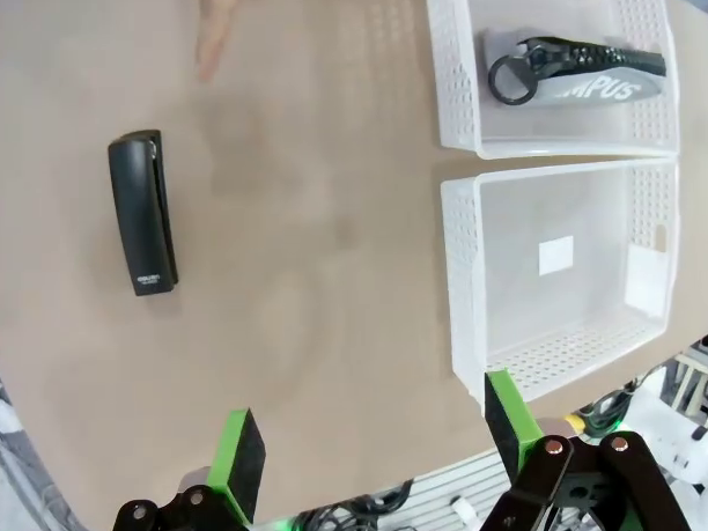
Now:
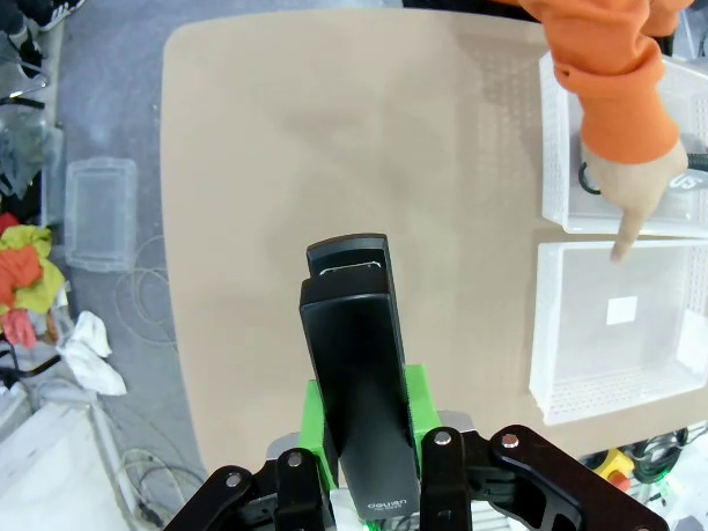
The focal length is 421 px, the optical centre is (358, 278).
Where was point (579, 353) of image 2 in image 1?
[510, 315]
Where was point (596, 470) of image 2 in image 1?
hidden
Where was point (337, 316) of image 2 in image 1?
moved
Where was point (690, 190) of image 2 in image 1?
[623, 101]
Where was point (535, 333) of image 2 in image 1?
[451, 300]
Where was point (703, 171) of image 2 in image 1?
[644, 72]
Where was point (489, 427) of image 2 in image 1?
[412, 425]
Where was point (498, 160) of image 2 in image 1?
[372, 74]
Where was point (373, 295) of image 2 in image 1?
moved
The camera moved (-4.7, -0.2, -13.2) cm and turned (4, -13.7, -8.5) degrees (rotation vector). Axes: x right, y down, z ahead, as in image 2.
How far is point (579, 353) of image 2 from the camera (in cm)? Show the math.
In image 1: (510, 315)
Lens distortion: too large to triangulate
Estimated depth ~ 49.9 cm
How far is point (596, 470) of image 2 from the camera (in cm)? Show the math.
In image 1: hidden, so can't triangulate
Estimated depth ~ 66.0 cm
